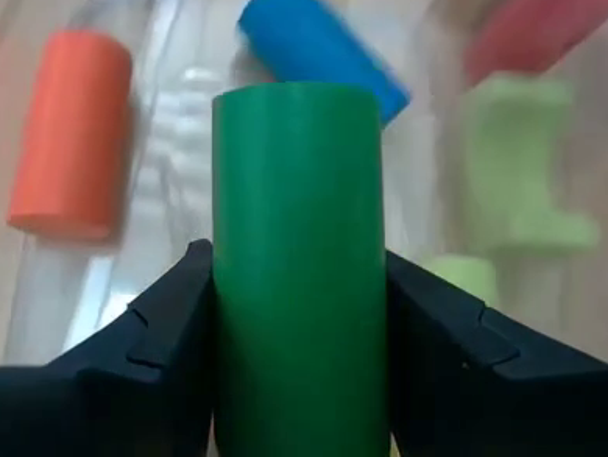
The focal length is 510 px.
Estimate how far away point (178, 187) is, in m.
0.18
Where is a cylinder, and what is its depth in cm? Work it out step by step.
Position in the image: (298, 255)
Opposite edges: (214, 271), (384, 269)
Span in pixels = sqrt((384 - 214)^2 + (271 - 269)^2) = 170 px
Actual span: about 2.8 cm
Distance = focal length * actual span / span in pixels = 510 * 2.8 / 170 = 8.4 cm
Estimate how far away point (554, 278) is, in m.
0.19
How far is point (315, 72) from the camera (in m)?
0.17
